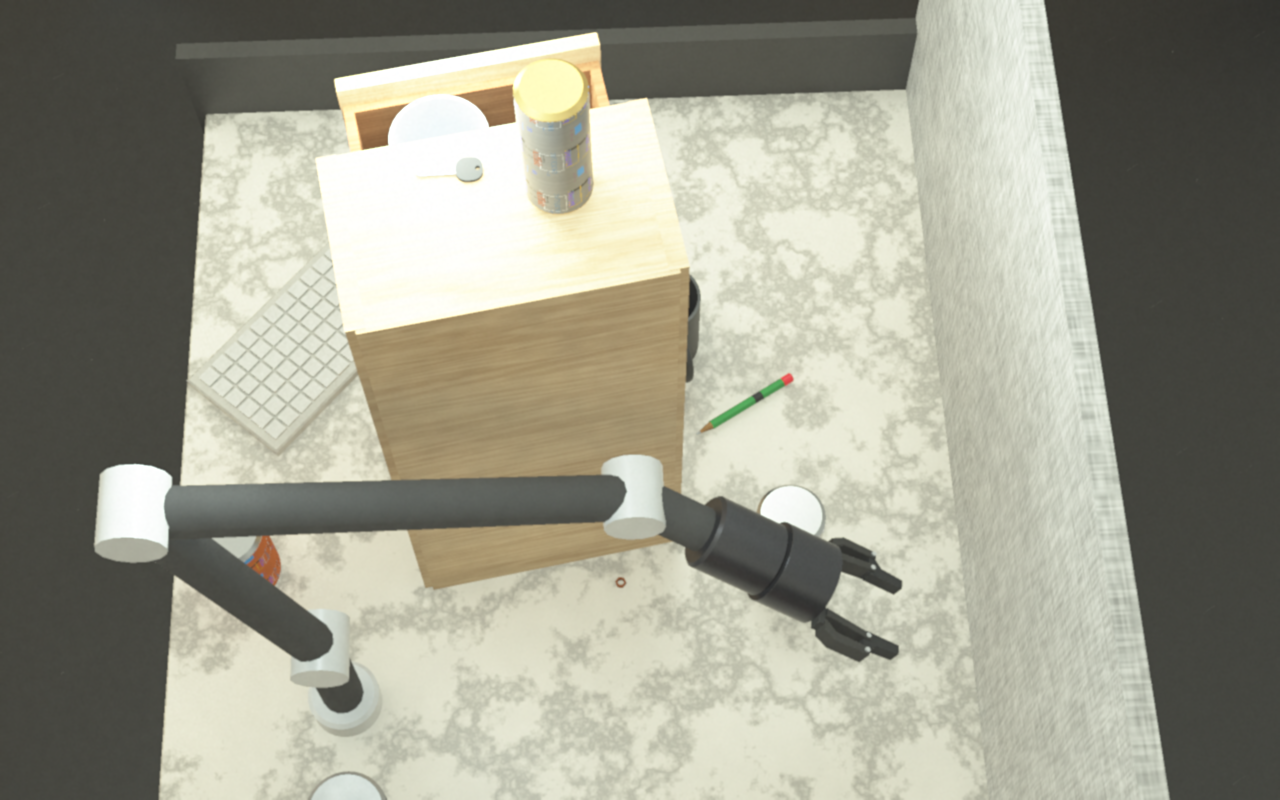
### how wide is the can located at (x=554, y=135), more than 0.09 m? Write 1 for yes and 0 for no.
0

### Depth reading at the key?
~1.5 m

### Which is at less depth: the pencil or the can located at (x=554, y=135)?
the can

